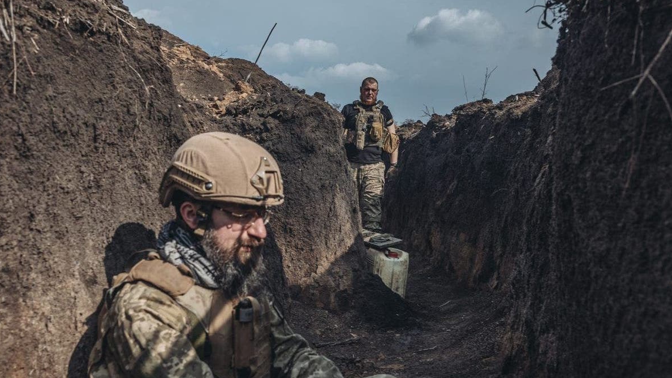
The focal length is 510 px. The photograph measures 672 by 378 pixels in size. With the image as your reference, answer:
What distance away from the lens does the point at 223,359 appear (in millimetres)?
2430

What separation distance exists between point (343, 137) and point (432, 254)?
3666 millimetres

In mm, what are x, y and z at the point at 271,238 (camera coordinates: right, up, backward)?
(-616, -475, -4864)

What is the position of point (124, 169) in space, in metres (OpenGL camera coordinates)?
(-1.34, 0.12, -3.22)

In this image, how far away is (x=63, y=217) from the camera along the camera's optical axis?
2.76m

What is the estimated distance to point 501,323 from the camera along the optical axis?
4.97m

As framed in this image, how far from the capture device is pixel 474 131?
1002 centimetres

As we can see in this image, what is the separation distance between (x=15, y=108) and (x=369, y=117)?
551 cm

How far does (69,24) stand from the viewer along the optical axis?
3.06m

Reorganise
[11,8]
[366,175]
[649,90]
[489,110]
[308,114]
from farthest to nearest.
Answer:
[489,110]
[366,175]
[308,114]
[11,8]
[649,90]

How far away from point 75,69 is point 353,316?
417 cm

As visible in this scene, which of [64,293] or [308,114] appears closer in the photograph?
[64,293]

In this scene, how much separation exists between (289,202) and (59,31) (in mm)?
3354

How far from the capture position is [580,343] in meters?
2.22

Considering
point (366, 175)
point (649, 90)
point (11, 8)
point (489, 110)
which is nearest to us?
point (649, 90)

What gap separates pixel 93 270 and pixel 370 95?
5.52m

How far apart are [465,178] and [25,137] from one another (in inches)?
304

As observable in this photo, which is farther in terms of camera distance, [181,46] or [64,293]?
[181,46]

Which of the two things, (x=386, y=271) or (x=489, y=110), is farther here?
(x=489, y=110)

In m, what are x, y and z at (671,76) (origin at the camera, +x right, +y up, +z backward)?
(1.19, 0.40, -1.80)

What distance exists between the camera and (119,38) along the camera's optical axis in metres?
3.38

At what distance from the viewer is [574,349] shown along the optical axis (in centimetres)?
229

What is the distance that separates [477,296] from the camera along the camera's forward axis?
707 centimetres
